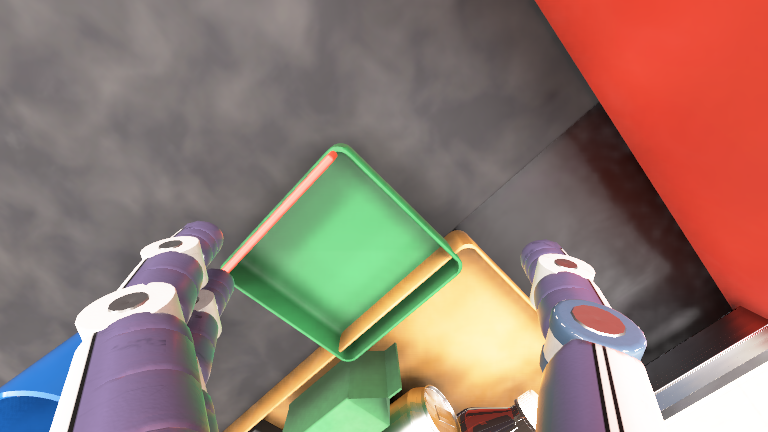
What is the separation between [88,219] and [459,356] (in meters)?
0.337

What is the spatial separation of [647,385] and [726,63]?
145mm

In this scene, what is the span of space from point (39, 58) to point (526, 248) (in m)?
0.306

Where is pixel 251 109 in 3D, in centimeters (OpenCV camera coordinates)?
(-9.1, -7.3, 19.0)

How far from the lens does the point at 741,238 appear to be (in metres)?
0.187

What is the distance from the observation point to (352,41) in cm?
18.0

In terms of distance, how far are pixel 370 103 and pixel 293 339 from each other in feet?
0.710

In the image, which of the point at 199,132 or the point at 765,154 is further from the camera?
the point at 199,132

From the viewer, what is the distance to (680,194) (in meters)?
0.202

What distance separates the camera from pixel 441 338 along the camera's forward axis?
0.889ft

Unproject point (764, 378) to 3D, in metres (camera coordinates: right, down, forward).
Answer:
(2.167, 0.925, 1.587)

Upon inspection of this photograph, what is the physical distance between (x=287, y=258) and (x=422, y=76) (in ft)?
0.553

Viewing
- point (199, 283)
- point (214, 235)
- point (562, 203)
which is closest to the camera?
point (199, 283)

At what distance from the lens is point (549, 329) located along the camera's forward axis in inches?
3.17

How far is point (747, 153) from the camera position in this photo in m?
0.139

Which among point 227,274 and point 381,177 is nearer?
point 227,274

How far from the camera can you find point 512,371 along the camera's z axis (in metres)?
0.291

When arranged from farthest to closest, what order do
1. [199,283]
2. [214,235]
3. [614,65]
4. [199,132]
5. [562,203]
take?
[562,203], [199,132], [614,65], [214,235], [199,283]

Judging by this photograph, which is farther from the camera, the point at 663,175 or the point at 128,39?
the point at 663,175

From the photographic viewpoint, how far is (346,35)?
0.179 metres

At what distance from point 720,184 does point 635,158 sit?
62 millimetres

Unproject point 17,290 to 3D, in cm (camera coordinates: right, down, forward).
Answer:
(-29.9, 6.1, 22.7)

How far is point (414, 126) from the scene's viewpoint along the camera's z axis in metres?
0.200
